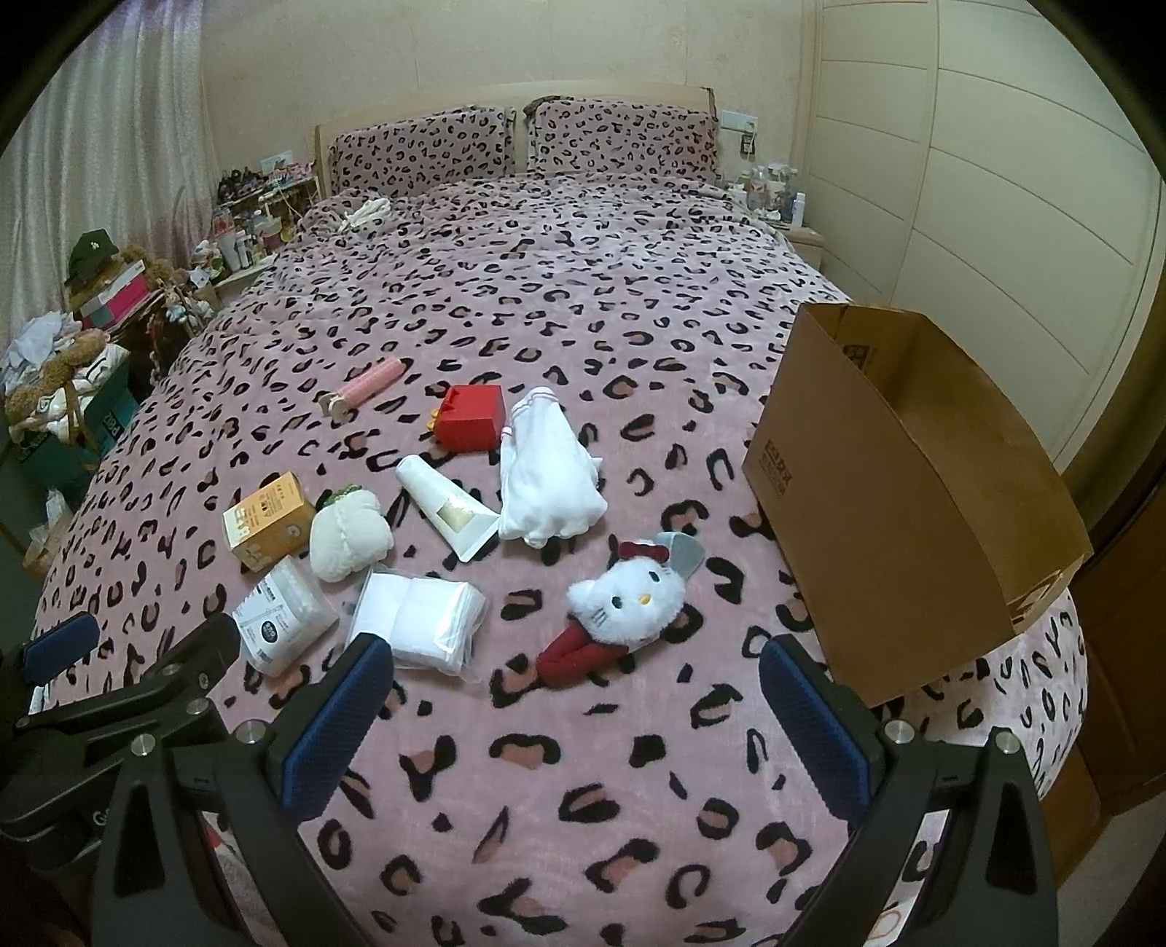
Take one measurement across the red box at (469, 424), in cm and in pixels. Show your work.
Actual size ~ 6.2 cm
Opposite edges: (469, 385), (469, 452)
Size in pixels = 452 - 385 = 67 px
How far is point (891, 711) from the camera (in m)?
0.236
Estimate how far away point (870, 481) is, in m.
0.207
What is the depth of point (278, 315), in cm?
65.4
